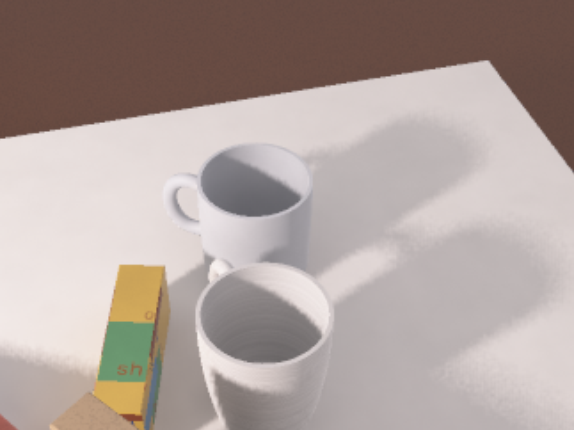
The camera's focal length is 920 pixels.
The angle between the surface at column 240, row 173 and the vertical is 0 deg.
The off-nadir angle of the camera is 47 deg.
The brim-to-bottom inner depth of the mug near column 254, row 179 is 0.066 m.
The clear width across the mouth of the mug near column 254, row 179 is 0.071 m.
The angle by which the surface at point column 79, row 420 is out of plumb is 90 deg.
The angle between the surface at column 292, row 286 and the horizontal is 89 deg.
